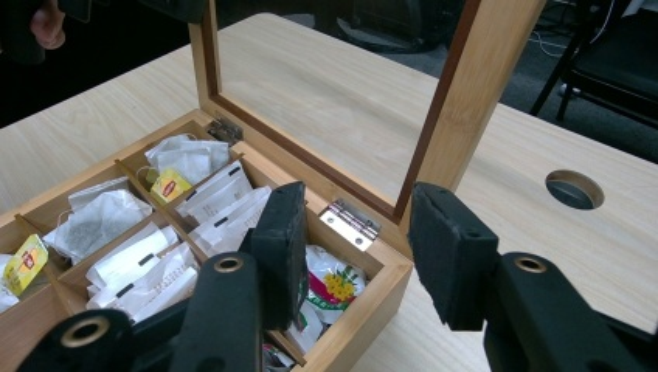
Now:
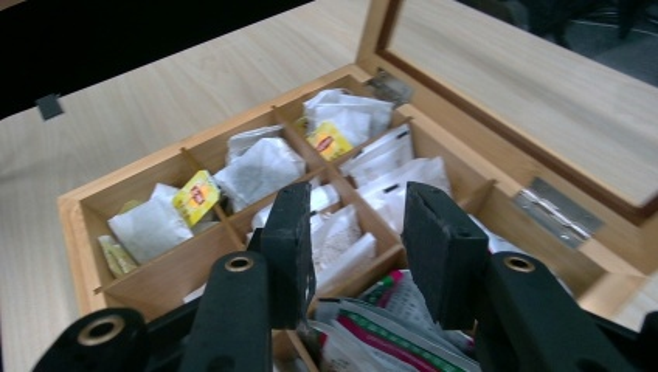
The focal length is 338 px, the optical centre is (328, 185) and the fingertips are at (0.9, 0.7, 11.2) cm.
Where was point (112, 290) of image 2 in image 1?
out of view
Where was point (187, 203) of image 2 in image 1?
[18, 270]
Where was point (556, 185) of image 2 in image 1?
[347, 199]
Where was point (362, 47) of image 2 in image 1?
[199, 93]
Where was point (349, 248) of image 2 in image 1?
[171, 285]
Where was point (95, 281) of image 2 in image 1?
out of view
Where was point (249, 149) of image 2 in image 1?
[86, 206]
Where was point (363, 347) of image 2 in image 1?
out of view
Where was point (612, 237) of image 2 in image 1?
[388, 236]
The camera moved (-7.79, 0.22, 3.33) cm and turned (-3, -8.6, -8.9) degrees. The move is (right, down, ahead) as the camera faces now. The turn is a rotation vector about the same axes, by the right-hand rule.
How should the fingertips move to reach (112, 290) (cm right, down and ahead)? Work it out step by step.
In image 1: out of view, so can't triangulate
Depth by eye ≈ 17.1 cm
Right of the camera = (x - centre x) × depth / focal length = (112 - 328) × 17.1 / 338 = -10.9 cm
Down from the camera = (y - centre y) × depth / focal length = (290 - 185) × 17.1 / 338 = 5.3 cm
From the fingertips = (right, down, depth) - fingertips = (-10.9, 5.3, 17.1) - (0.9, 0.7, 11.2) = (-11.8, 4.6, 5.9) cm
Would closing now pinch that exact spot? no
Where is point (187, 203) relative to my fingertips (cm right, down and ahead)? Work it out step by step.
In image 1: (18, 270)
Lens distortion: small
Corrected for the turn = (18, 270) rotated by (3, 8.6, 8.9) degrees = (96, 204)
Shift in x = 96 - 187 = -91 px
Pixels from centre = 96 - 328 = -232 px
Depth = (focal length × move right - pixels from centre × move ahead) / shift = (338 × (-7.79) - (-232) × 3.33) / (-91) = (-2633.02 - (-772.56)) / (-91) = -1860.46 / (-91) = 20.4 cm
Right of the camera = (x - centre x) × depth / focal length = (187 - 328) × 20.4 / 338 = -8.5 cm
Down from the camera = (y - centre y) × depth / focal length = (203 - 185) × 20.4 / 338 = 1.1 cm
From the fingertips = (right, down, depth) - fingertips = (-8.5, 1.1, 20.4) - (0.9, 0.7, 11.2) = (-9.4, 0.4, 9.2) cm
Would closing now pinch that exact spot? no
